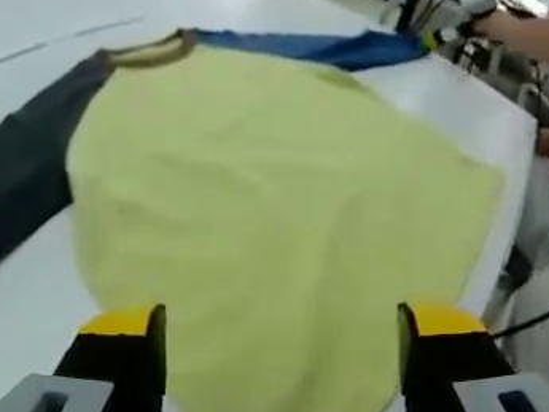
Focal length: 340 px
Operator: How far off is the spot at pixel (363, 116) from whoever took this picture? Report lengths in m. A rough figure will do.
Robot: ~0.34 m
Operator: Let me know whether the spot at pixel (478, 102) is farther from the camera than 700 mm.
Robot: nope
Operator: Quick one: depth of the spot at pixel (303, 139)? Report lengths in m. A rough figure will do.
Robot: ~0.30 m
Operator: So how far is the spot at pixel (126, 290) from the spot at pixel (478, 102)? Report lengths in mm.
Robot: ~535 mm
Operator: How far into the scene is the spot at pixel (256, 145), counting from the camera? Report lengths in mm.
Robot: ~286 mm
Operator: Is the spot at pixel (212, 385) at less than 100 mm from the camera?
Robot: nope
